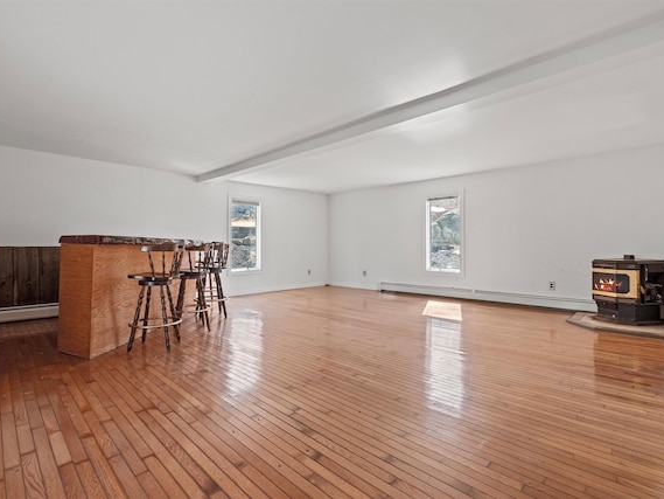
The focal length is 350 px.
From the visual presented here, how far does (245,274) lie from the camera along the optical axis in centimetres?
752

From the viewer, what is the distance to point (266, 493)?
1436 mm

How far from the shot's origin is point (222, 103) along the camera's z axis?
11.3 feet

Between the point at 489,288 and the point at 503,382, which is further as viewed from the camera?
the point at 489,288

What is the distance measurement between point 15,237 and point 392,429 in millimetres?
5721

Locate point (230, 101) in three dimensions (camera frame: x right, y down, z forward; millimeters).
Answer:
(-1003, -1459, 3379)

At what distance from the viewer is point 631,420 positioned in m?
2.11

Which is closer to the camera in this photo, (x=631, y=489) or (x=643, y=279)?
(x=631, y=489)

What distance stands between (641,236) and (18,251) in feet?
29.1

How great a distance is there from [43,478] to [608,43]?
4066 millimetres

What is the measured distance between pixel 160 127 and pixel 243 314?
111 inches

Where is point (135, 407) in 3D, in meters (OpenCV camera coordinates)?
(-1.26, 1.01, 2.19)

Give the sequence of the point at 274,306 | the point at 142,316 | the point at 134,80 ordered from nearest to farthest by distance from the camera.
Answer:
the point at 134,80
the point at 142,316
the point at 274,306

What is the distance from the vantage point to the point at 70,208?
5278mm

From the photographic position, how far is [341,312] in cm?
549

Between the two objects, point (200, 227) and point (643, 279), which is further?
point (200, 227)

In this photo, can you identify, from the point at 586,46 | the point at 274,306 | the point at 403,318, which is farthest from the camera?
the point at 274,306

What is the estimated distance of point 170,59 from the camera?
2.62 m

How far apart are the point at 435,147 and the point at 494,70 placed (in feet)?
6.95

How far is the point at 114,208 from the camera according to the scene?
5722mm

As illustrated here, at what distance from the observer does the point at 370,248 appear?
8.49m

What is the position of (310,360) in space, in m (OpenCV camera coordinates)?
(-0.20, 1.01, 3.16)

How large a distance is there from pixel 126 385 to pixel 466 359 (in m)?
2.85
